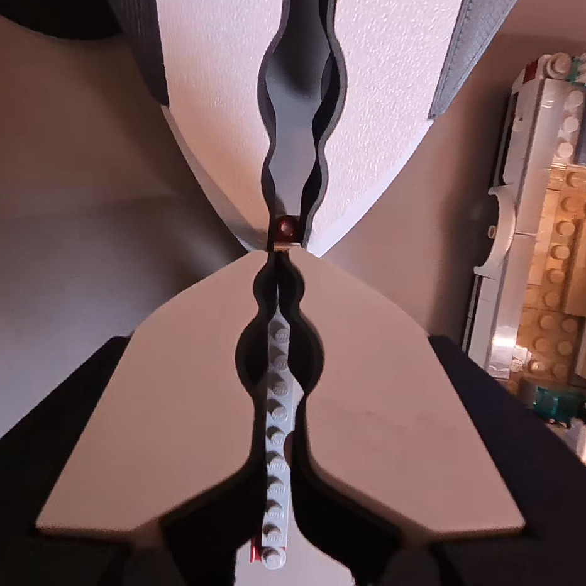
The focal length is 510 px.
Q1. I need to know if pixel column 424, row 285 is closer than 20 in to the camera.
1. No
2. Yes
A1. 2.

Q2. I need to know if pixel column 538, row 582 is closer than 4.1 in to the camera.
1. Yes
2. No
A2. 1.

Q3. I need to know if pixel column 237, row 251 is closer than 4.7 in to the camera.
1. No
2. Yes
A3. 1.

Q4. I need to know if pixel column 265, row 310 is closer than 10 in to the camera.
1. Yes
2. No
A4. 1.

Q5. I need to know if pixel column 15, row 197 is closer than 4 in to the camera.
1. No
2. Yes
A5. 1.

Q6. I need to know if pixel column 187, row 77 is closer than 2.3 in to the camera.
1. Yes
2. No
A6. 2.

